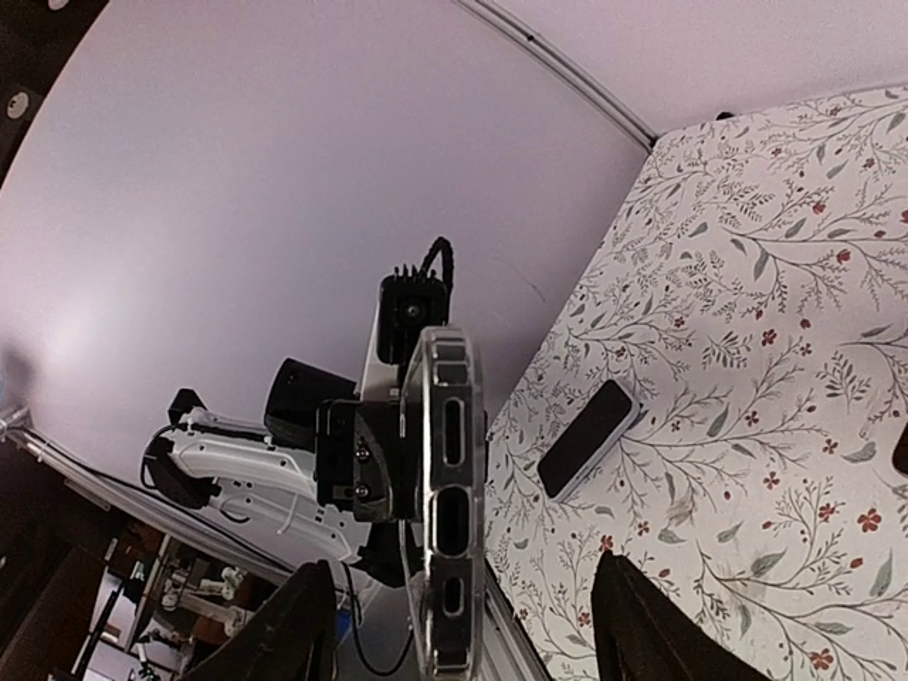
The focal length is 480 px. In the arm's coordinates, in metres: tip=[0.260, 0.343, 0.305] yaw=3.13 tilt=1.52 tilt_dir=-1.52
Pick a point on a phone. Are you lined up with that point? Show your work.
Phone: pixel (613, 410)
Spot straight below the gripper: (853, 662)
Error right in the picture: about -0.088 m
Error up in the picture: about 0.346 m
Picture right, in the arm's axes = (cos(yaw), sin(yaw)) = (cos(3.13), sin(3.13)) = (-1.000, 0.012)
Picture up, in the arm's axes = (-sin(yaw), cos(yaw)) = (-0.012, -1.000)
Move = error right * picture right + error up * picture up = -0.088 * (-1.000, 0.012) + 0.346 * (-0.012, -1.000) = (0.084, -0.347) m
Goal = tip + move = (0.260, 0.343) + (0.084, -0.347) = (0.344, -0.004) m
Distance to move = sqrt(0.084^2 + (-0.347)^2) = 0.357 m
Lined up (within 0.02 m)? 0.357 >= 0.02, so no
